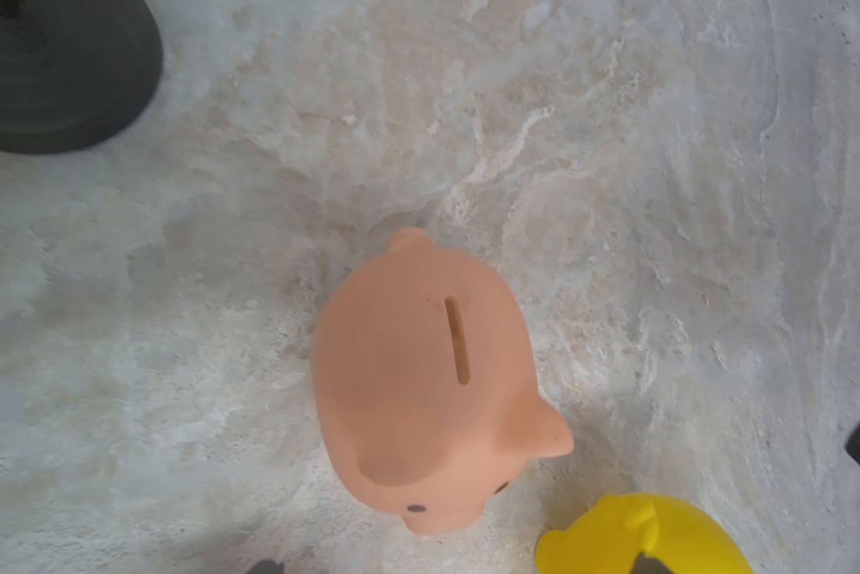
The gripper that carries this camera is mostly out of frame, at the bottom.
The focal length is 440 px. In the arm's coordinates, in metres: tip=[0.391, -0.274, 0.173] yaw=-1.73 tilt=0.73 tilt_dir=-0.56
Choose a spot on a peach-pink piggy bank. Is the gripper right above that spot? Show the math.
Peach-pink piggy bank: at (438, 420)
Where the gripper would land: (394, 506)
Offset right in the picture ≈ 0.013 m
Offset up in the picture ≈ 0.030 m
Picture right, in the arm's axes = (cos(yaw), sin(yaw)) = (cos(-1.73), sin(-1.73)) = (-0.159, -0.987)
Picture up, in the arm's axes = (-sin(yaw), cos(yaw)) = (0.987, -0.159)
Move = offset right · picture right + offset up · picture up = 0.013 · (-0.159, -0.987) + 0.030 · (0.987, -0.159) = (0.028, -0.018) m
New position = tip + move = (0.391, -0.274) + (0.028, -0.018) = (0.419, -0.292) m
Distance to move = √(0.028² + (-0.018)²) = 0.033 m
Lined up (within 0.02 m)? 0.033 ≥ 0.02, so no
